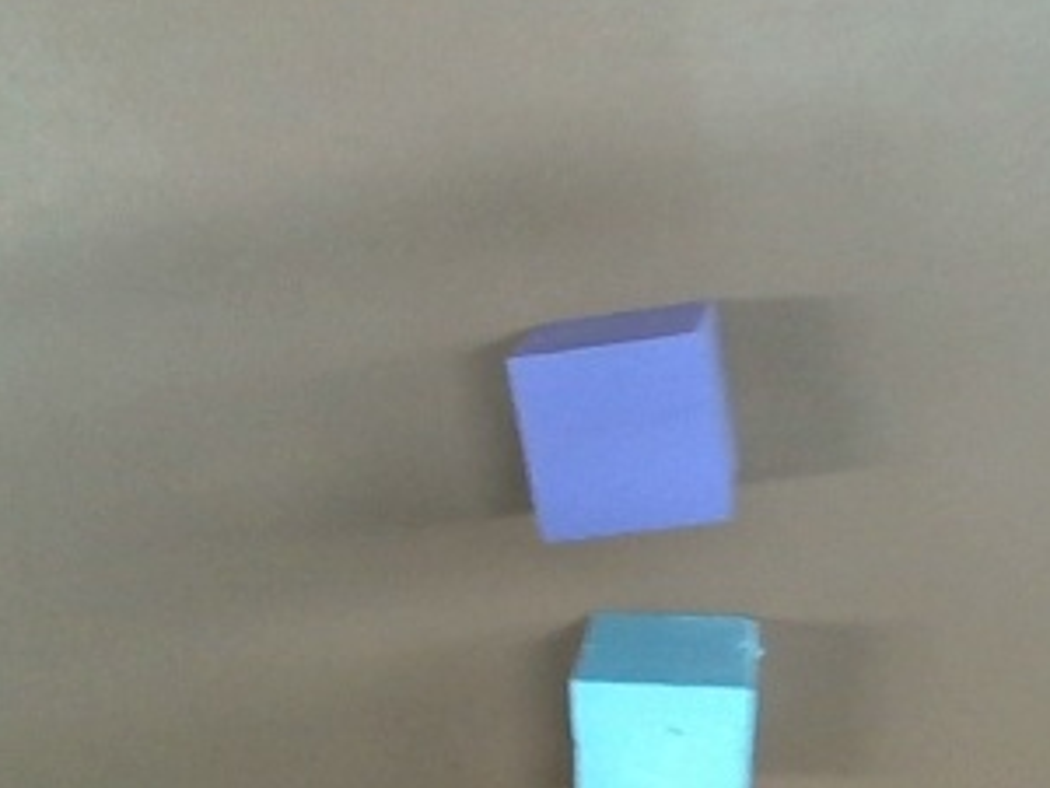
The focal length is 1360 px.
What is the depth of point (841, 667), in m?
0.497
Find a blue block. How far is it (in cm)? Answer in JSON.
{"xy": [659, 684], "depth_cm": 44.5}
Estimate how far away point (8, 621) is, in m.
0.526
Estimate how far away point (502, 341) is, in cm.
47.2
